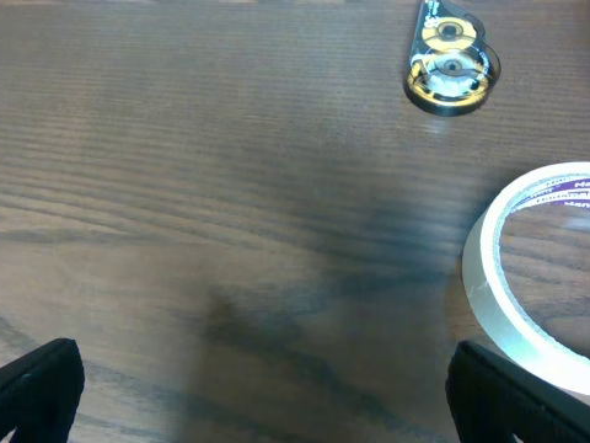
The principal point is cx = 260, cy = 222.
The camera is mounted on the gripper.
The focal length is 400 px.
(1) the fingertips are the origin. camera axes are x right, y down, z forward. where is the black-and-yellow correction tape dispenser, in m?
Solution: 0.105, -0.116, 0.117
